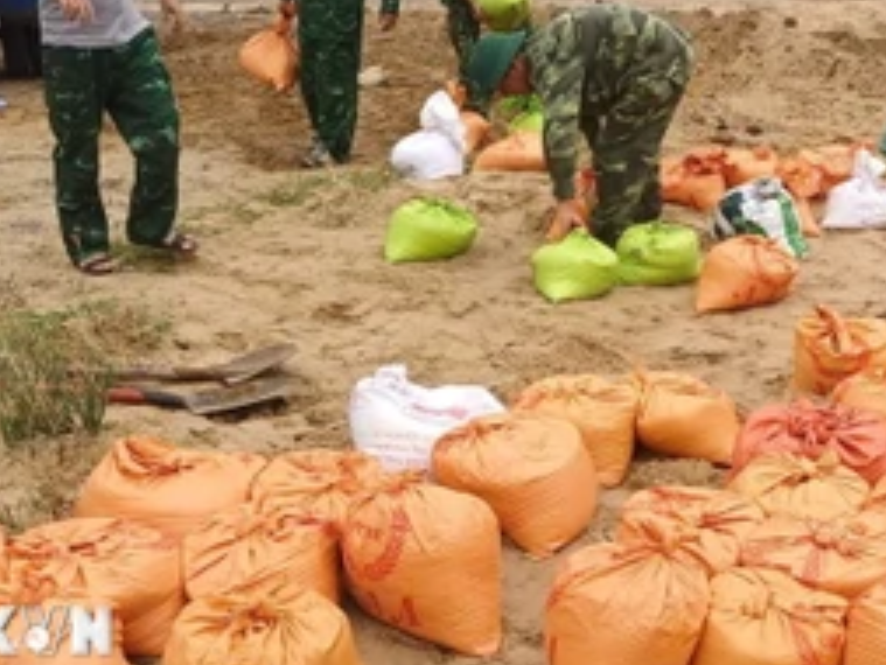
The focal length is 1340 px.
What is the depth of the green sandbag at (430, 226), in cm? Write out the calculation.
Endpoints: (385, 230), (478, 230)
Actual size ≈ 32.6 cm
Size in pixels = 478 - 385 = 93 px
Depth = focal length × actual size / size in pixels = 1340 × 32.6 / 93 = 469.7 cm
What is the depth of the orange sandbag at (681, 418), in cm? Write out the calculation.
Endpoints: (635, 420), (740, 420)
Actual size ≈ 24.9 cm
Size in pixels = 740 - 635 = 105 px
Depth = focal length × actual size / size in pixels = 1340 × 24.9 / 105 = 317.8 cm
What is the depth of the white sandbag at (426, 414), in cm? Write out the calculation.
Endpoints: (348, 408), (504, 408)
Actual size ≈ 35.9 cm
Size in pixels = 504 - 348 = 156 px
Depth = focal length × actual size / size in pixels = 1340 × 35.9 / 156 = 308.4 cm
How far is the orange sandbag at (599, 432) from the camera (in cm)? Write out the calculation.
Endpoints: (513, 407), (638, 407)
Actual size ≈ 28.9 cm
Size in pixels = 638 - 513 = 125 px
Depth = focal length × actual size / size in pixels = 1340 × 28.9 / 125 = 309.8 cm
